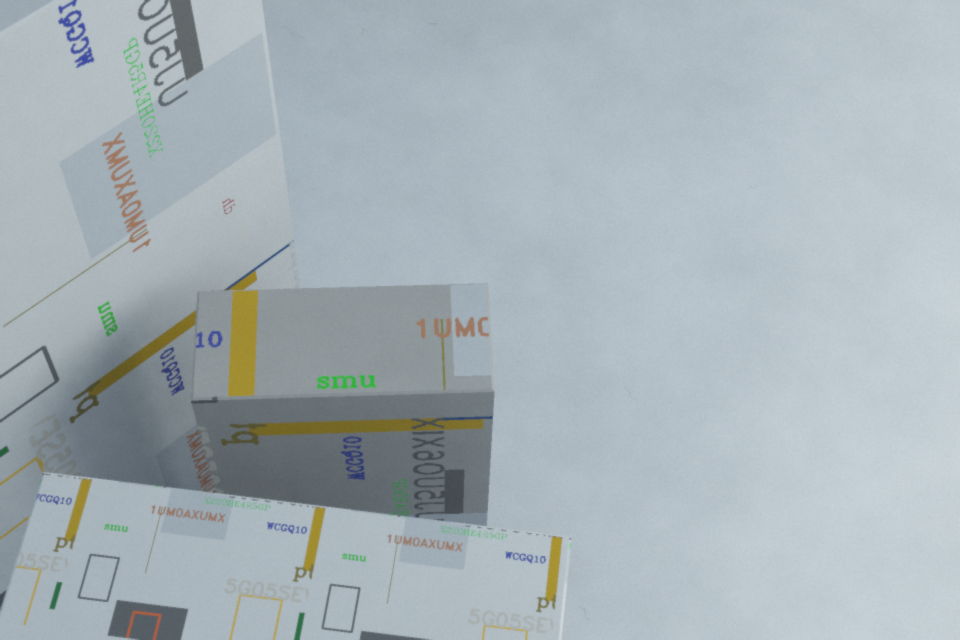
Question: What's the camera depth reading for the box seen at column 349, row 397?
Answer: 0.498 m

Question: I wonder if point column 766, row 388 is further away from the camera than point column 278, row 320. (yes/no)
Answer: yes

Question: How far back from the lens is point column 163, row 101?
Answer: 0.465 m

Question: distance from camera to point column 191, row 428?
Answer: 0.608 m

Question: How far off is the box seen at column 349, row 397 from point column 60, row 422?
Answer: 0.111 m

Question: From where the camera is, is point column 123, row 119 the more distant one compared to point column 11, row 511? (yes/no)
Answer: no

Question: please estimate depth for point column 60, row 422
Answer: 0.538 m

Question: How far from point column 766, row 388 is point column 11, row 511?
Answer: 0.335 m

